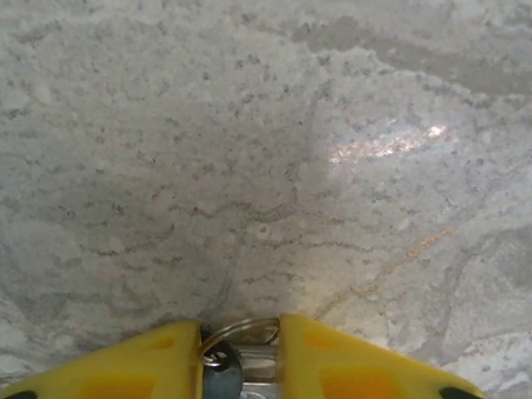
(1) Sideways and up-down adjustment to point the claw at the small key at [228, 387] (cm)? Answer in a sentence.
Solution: Before approaching the small key at [228, 387], the arm must first move 0.1 cm left and 0.8 cm down.
